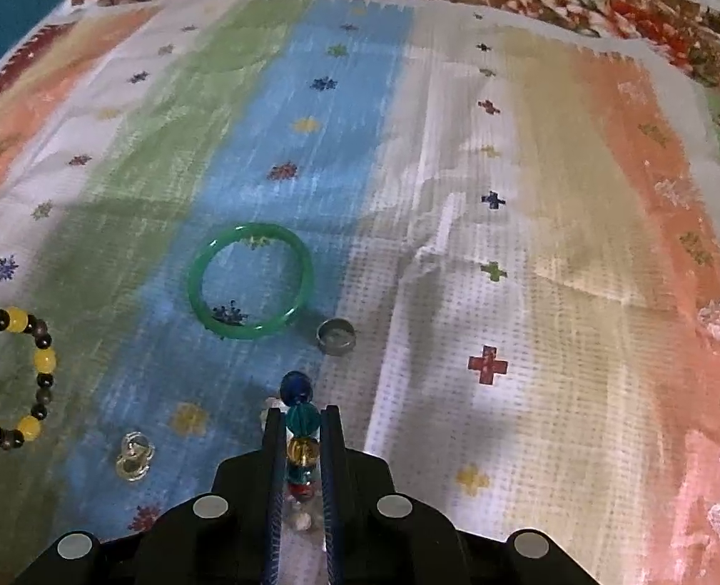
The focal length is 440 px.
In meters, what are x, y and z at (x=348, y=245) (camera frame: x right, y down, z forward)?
(-0.006, -0.027, 0.256)

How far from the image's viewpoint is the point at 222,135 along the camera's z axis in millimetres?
316

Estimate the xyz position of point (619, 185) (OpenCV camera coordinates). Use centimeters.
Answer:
(20.8, -8.7, 29.8)

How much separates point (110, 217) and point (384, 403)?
0.227 meters

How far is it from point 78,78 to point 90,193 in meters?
0.223

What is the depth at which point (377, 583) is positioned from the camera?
0.064 meters

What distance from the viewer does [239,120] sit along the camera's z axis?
0.325m

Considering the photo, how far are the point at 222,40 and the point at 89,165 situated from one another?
20.9 cm

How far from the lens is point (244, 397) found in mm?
209

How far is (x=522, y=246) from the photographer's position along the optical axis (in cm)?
25.7

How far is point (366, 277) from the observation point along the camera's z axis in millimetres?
245

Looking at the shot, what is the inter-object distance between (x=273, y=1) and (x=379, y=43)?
0.186m

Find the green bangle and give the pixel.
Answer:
(249,290)

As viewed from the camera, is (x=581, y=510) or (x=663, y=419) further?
(x=663, y=419)

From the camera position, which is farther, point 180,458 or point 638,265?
point 638,265

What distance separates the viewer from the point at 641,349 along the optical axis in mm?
223

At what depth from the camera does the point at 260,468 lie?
0.088 metres

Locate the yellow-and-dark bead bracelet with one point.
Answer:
(13,382)

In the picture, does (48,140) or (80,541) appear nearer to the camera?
(80,541)
